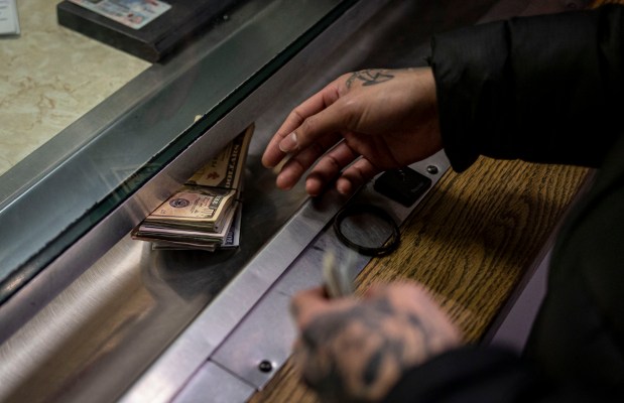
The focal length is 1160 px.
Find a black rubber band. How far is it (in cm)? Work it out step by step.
Position in the image: (374, 213)
Opposite edges: (336, 215), (398, 243)
Size in the image = sqrt((398 - 336)**2 + (243 - 215)**2) = 68 px
Physical size ~ 6.5 cm
Depth = focal length * physical size / size in the image = 1160 * 6.5 / 68 = 110.9 cm
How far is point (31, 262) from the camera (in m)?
0.935
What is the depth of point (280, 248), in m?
1.047
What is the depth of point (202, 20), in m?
1.262
